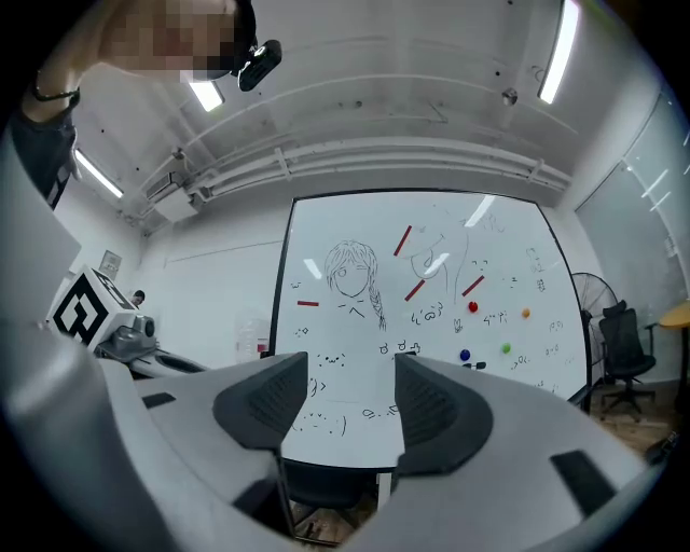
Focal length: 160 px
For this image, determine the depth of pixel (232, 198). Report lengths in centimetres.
220.5

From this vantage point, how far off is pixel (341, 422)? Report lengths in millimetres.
320

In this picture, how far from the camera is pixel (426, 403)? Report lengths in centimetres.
6.8

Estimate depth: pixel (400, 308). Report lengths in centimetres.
41.5

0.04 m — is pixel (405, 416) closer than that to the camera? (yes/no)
no

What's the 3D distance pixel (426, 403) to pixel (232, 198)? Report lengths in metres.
3.175

